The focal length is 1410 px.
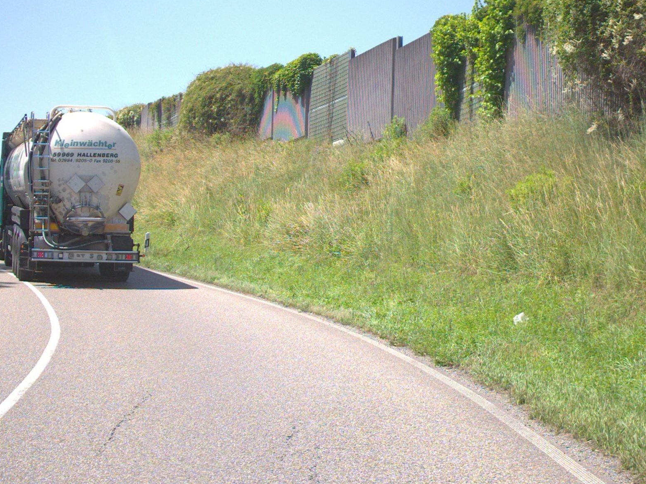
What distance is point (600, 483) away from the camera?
8029mm

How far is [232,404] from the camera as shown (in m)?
11.3

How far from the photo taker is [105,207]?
2957 cm

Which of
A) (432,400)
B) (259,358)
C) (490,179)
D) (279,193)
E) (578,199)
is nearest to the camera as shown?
(432,400)

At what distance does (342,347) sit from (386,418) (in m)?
5.80

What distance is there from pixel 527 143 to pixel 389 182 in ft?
19.1

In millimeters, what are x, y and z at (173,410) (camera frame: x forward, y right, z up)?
(10864, -1154, -1293)

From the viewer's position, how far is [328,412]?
11.0m

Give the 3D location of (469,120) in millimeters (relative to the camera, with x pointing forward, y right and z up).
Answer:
(38693, 4036, 3323)

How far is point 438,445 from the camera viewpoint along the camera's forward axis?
9318 mm

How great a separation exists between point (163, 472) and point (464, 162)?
76.8ft

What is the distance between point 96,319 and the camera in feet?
66.1

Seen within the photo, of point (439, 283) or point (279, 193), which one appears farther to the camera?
point (279, 193)

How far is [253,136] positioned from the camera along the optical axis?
6389 cm

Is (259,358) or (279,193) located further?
(279,193)

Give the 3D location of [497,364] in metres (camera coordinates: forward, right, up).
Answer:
(13.38, 1.66, -1.15)

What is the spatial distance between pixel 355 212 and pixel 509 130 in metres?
4.77

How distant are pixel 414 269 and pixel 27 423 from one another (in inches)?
652

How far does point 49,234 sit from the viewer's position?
2961 cm

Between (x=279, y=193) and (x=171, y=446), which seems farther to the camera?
(x=279, y=193)

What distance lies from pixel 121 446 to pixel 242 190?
40289 mm

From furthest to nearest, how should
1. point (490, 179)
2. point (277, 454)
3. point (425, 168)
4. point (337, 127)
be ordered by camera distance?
point (337, 127) → point (425, 168) → point (490, 179) → point (277, 454)

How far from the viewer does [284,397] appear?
38.5 ft
